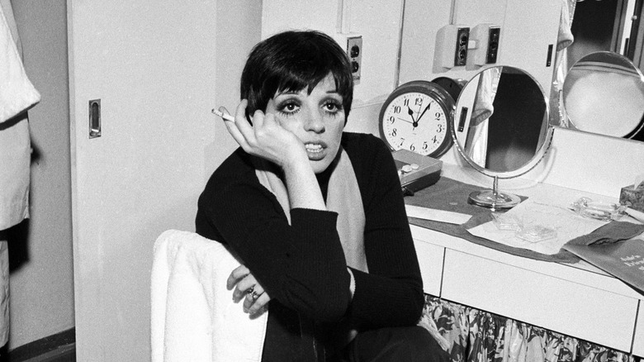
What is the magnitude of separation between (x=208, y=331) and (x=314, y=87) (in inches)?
18.6

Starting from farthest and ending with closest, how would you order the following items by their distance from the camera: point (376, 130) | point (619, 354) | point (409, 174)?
point (376, 130) > point (409, 174) > point (619, 354)

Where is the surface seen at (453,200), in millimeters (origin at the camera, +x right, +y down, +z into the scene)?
(352, 52, 1975)

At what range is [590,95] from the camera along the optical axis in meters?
2.05

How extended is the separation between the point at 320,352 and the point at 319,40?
1.86 ft

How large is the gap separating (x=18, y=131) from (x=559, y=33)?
1.45m

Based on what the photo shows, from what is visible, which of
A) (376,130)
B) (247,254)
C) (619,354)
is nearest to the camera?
(247,254)

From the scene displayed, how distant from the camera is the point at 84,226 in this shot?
5.95ft

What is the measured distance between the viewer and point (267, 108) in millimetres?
1373

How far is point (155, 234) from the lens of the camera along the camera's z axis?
2051 millimetres

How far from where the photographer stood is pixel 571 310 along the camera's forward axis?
5.33 feet

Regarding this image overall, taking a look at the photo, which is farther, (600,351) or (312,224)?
(600,351)

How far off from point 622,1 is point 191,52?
1179 mm

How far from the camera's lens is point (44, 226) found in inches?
91.4

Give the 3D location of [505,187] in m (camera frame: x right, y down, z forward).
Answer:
(0.53, 0.02, 2.12)

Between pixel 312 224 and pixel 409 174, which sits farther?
pixel 409 174

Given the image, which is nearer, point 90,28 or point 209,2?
point 90,28

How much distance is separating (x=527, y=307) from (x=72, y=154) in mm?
1122

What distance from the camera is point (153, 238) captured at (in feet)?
6.72

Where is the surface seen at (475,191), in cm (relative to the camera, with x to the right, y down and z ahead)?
(42, 3, 204)

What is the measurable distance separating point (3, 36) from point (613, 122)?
5.08 ft

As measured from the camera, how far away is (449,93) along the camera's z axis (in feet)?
7.35

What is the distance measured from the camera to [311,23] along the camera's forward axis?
2.16 meters
